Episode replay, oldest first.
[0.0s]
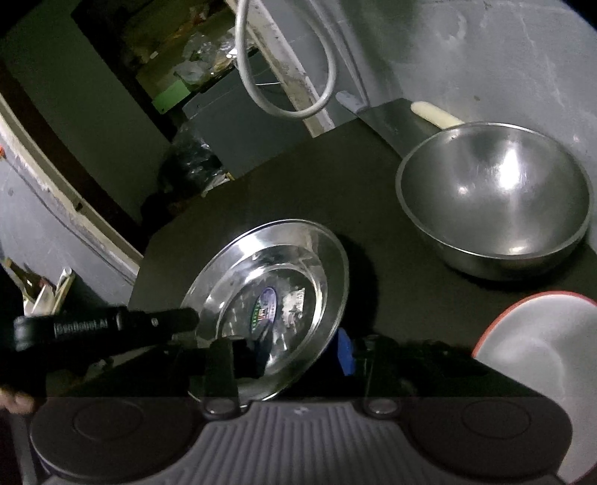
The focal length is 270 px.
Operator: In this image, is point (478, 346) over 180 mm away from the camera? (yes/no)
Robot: no
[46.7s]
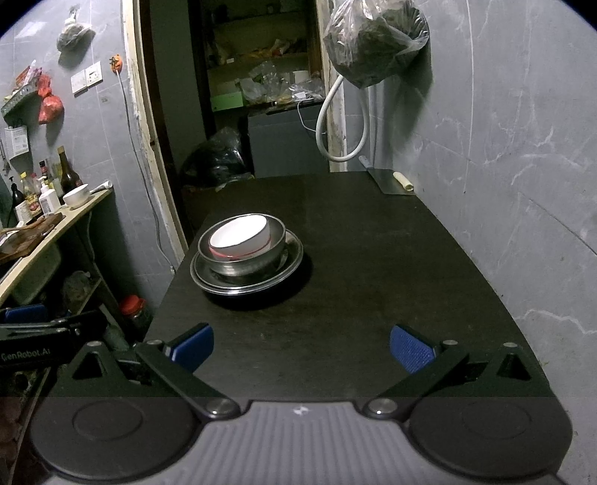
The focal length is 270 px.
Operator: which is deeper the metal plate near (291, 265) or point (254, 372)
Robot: the metal plate near (291, 265)
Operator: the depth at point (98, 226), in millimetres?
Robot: 1032 mm
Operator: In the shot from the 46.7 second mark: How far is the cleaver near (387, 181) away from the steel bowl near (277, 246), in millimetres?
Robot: 432 mm
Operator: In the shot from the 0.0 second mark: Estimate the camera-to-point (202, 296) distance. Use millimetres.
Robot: 217 mm
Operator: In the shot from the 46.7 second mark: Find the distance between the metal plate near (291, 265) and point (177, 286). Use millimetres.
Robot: 183 mm
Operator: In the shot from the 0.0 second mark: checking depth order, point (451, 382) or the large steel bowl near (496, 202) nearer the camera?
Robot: point (451, 382)
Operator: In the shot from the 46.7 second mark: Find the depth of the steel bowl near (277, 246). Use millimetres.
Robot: 354 mm
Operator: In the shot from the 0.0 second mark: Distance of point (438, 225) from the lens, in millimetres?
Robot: 158 mm
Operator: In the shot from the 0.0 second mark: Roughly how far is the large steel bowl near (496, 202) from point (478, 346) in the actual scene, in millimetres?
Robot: 106 mm
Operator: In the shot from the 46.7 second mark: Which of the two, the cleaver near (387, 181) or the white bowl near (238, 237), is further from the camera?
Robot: the cleaver
